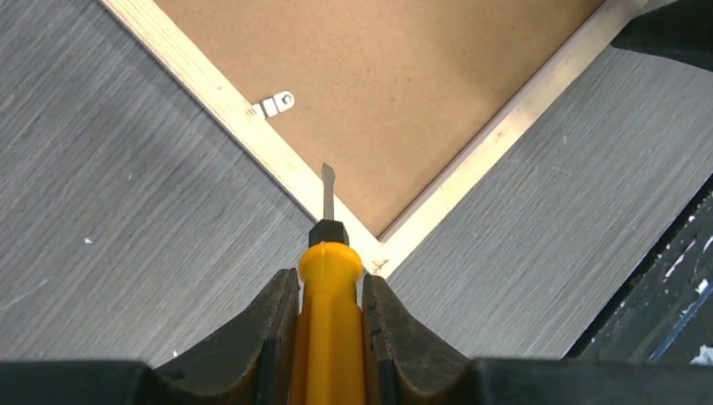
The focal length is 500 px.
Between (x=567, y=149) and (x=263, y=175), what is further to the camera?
(x=567, y=149)

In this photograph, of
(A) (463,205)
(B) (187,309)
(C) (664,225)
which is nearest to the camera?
(B) (187,309)

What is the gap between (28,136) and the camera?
0.21 m

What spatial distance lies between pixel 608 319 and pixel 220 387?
0.36 m

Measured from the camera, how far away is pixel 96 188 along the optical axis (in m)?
0.23

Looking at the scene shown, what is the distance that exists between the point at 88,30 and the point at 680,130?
365mm

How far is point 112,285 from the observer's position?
0.778 feet

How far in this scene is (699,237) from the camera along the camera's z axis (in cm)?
37.4

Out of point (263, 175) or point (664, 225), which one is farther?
point (664, 225)

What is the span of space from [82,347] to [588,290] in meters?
0.32

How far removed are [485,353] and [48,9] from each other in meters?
0.30

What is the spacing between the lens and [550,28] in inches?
11.39

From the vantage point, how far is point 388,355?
0.275 feet

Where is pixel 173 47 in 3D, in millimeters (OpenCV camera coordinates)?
(-82, -69, 222)

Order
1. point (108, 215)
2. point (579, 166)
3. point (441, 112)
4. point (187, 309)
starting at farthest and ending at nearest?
point (579, 166) > point (441, 112) > point (187, 309) > point (108, 215)

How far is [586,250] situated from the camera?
34.0cm

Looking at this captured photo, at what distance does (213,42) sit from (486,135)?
0.15m

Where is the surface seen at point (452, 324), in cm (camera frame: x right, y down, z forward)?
(6.0, 7.7, 31.2)

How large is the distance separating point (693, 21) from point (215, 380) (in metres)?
0.30

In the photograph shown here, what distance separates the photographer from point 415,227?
0.893 feet

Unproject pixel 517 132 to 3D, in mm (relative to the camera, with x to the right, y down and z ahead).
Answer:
(90, -39, 283)

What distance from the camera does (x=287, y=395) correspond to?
0.342 feet

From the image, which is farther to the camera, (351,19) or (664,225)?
(664,225)
